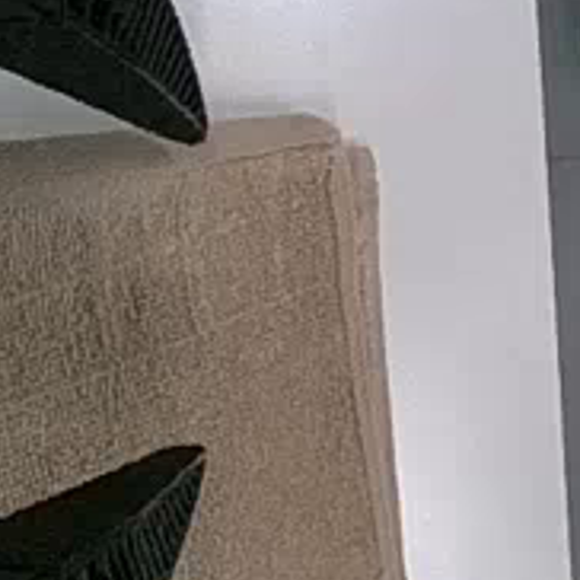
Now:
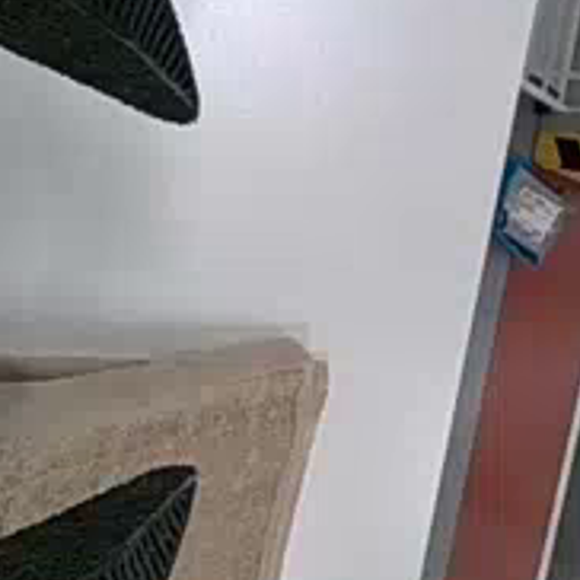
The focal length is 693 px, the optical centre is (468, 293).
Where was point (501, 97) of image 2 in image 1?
out of view
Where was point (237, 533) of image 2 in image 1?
[246, 183]
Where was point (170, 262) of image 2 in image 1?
out of view
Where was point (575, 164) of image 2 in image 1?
out of view
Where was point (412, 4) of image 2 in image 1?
out of view
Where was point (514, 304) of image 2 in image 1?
out of view
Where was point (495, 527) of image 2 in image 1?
out of view
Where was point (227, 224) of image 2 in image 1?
out of view
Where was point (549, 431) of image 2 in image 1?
out of view
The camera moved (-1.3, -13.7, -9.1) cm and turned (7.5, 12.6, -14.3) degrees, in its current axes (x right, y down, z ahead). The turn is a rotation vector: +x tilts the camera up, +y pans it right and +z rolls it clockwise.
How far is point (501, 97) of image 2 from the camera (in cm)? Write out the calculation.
In image 1: out of view, so can't triangulate
Depth ≈ 40.6 cm
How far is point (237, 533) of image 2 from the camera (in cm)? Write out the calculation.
In image 1: (246, 183)
Lens distortion: small
Corrected for the turn = (246, 183) rotated by (-7.5, -12.6, 14.3) degrees = (97, 193)
Disparity in y = 193 - 533 = -340 px
Pixels from centre = 193 - 293 = -100 px
Depth = (focal length · move down - pixels from centre · move ahead) / disparity = (693 · (-13.7) - (-100) · (-9.1)) / (-340) = (-9494.1 - 910) / (-340) = -10404.1 / (-340) = 30.6 cm
